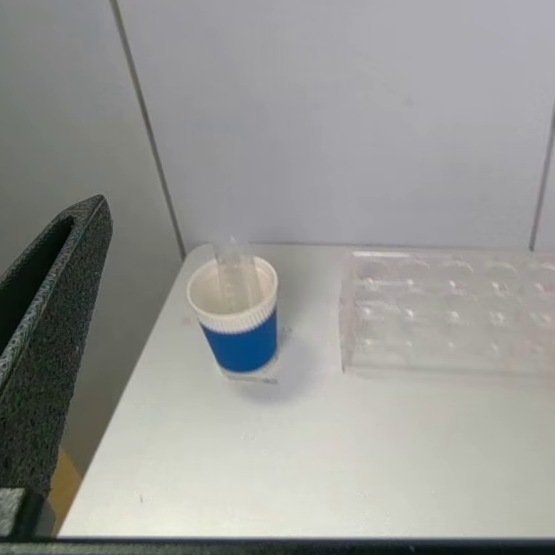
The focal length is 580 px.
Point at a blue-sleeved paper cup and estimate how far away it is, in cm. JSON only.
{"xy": [240, 332], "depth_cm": 49.3}
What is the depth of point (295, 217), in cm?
67.8
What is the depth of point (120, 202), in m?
0.730
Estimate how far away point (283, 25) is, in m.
0.526
